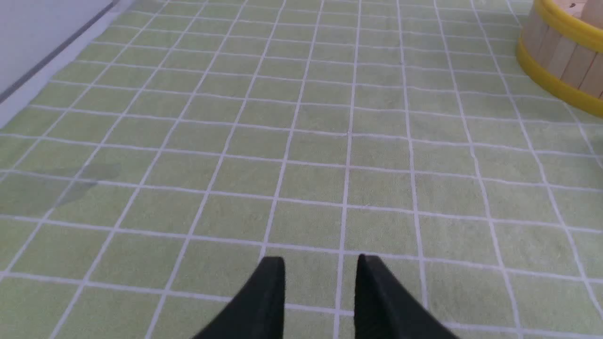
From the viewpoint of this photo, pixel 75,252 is 25.7 centimeters away.
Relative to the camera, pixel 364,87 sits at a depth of 40.0 centimeters.
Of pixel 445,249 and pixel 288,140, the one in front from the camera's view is pixel 445,249.
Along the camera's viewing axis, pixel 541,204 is 29.3 centimeters out.
